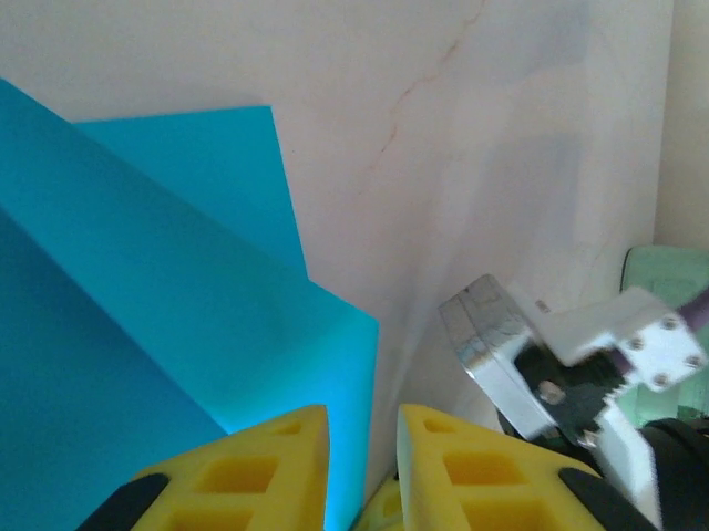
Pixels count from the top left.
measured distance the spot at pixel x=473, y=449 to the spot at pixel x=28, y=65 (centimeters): 11.5
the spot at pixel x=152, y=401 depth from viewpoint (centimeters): 11.2
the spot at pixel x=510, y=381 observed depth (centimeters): 12.7
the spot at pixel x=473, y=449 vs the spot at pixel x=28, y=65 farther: spot at pixel x=28, y=65
